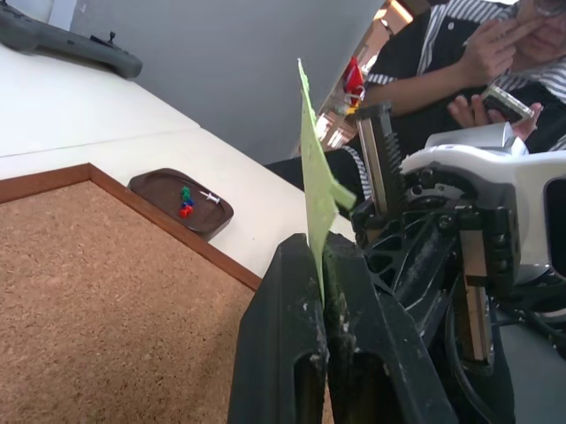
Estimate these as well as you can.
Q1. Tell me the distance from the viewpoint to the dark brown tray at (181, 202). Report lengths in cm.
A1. 32.9

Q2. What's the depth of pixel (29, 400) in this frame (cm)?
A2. 13.3

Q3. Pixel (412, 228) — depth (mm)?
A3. 130

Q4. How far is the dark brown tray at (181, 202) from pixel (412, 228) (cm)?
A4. 24.7

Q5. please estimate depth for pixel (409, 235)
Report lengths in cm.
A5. 12.7

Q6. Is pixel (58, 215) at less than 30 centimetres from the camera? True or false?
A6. true

